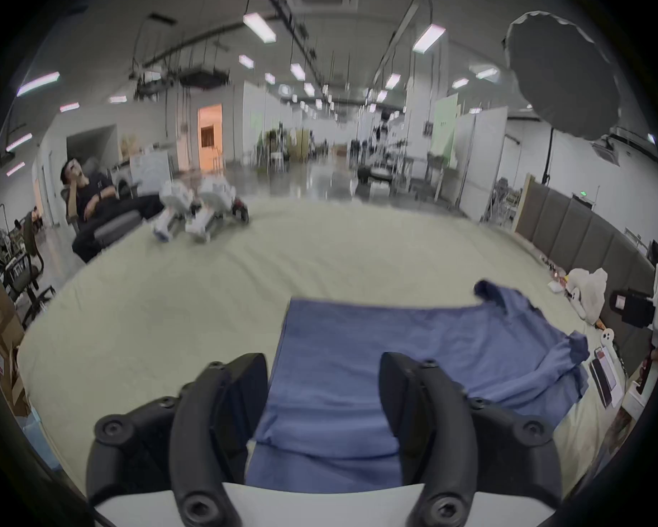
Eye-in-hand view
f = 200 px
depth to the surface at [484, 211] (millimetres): 2128
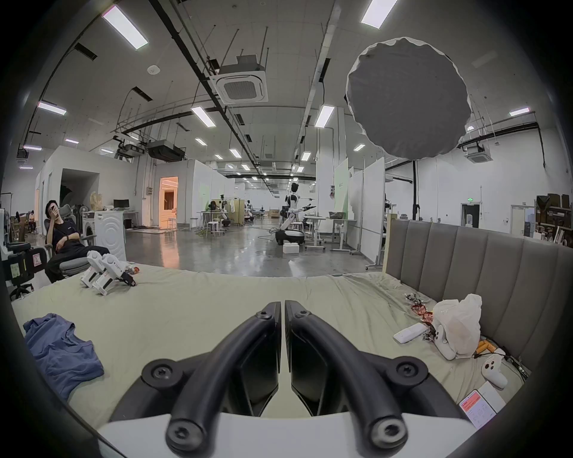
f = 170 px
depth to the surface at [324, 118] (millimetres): 3767
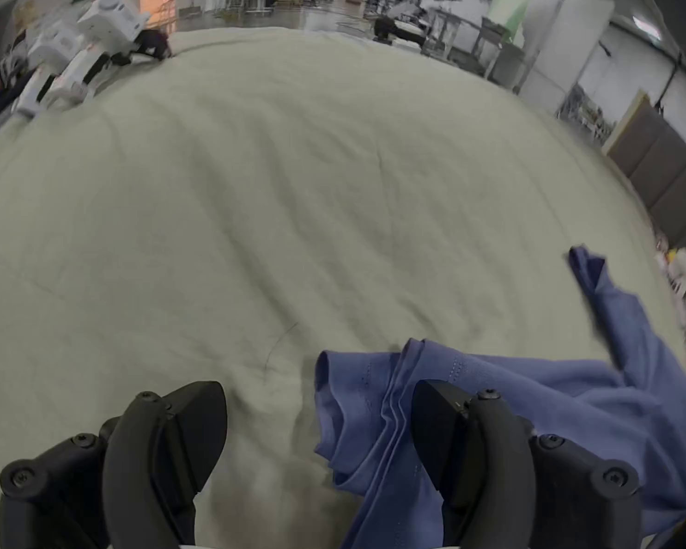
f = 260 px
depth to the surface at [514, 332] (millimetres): 137
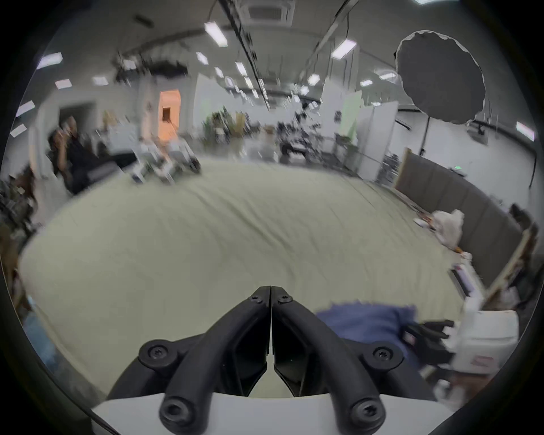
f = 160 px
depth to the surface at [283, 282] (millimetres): 255
